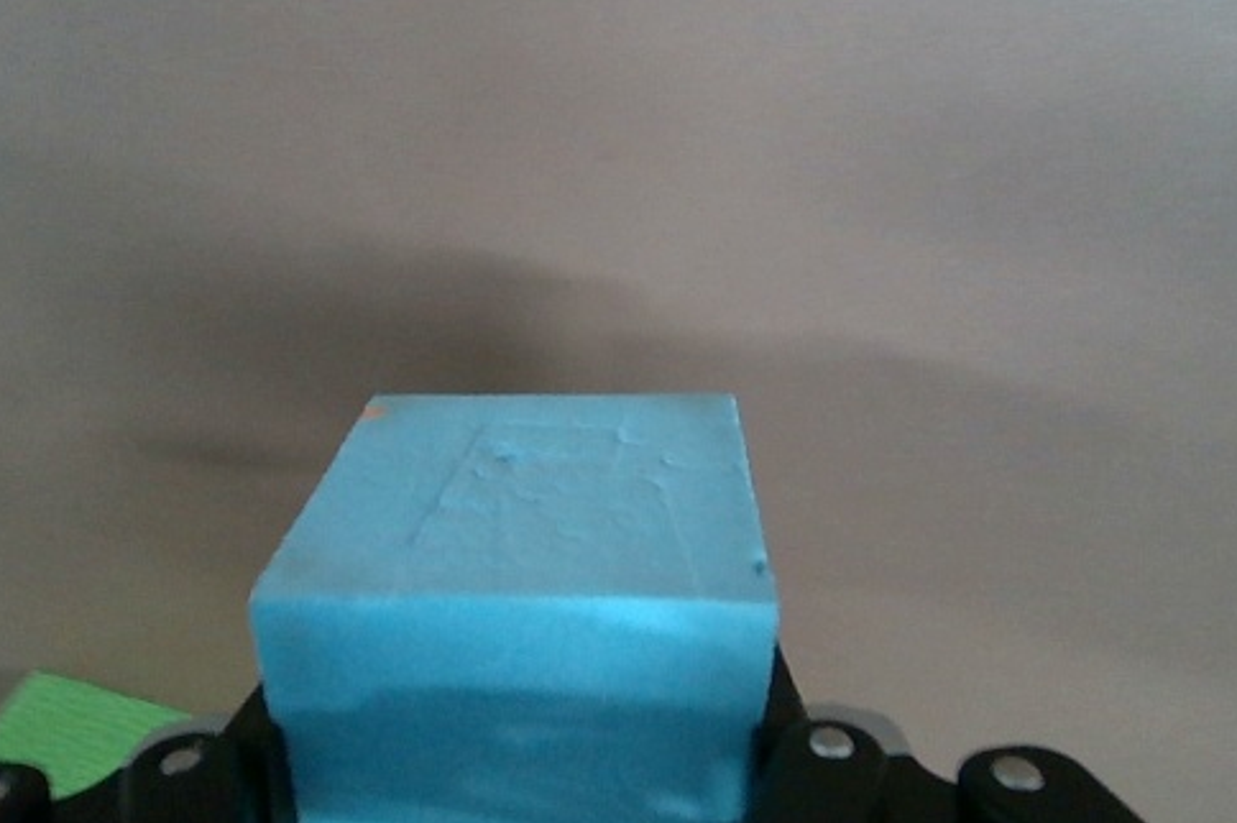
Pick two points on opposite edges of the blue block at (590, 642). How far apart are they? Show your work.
Physical size ≈ 5.8 cm
Edge pixels: (256, 642), (773, 642)
Size in pixels = 773 - 256 = 517 px
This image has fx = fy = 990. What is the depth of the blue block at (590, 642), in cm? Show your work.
Distance from the camera = focal length × physical size / size in pixels = 990 × 5.8 / 517 = 11.1 cm
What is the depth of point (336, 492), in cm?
13.1
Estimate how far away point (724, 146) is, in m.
0.218
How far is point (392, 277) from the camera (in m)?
0.235
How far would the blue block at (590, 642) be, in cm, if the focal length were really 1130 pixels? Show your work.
Distance from the camera = focal length × physical size / size in pixels = 1130 × 5.8 / 517 = 12.7 cm
